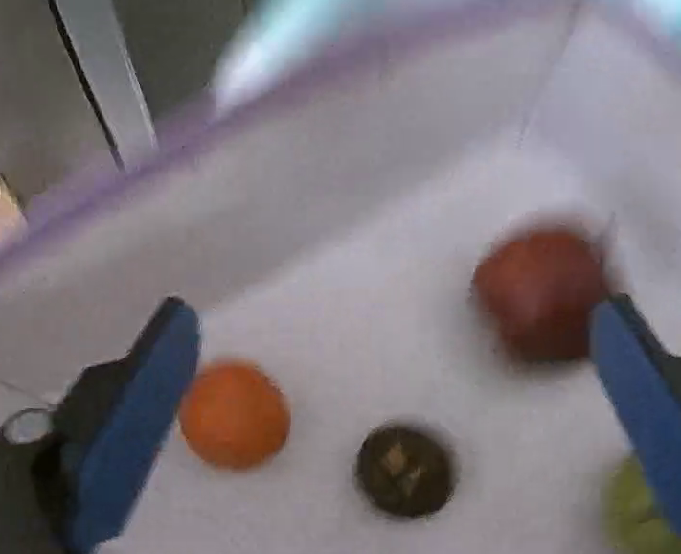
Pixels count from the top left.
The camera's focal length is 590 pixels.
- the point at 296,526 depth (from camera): 23.9 centimetres
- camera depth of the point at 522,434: 25.4 centimetres
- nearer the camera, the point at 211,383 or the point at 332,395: the point at 211,383
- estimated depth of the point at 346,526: 23.9 centimetres
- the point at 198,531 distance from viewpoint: 23.6 centimetres
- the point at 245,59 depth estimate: 23.5 centimetres
